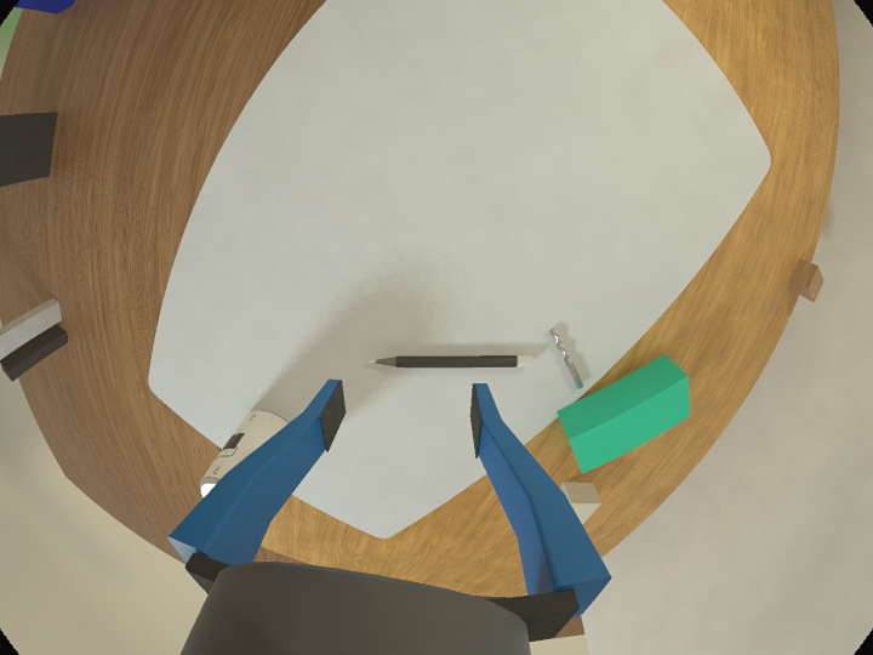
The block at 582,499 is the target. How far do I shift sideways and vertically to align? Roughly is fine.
19 cm right / 22 cm down.
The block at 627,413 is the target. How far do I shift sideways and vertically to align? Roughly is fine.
18 cm right / 8 cm down.
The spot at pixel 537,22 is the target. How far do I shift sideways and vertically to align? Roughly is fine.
9 cm right / 25 cm up.
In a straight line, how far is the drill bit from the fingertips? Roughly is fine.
18 cm.
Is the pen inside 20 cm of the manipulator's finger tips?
Yes.
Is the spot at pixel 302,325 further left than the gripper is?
Yes.
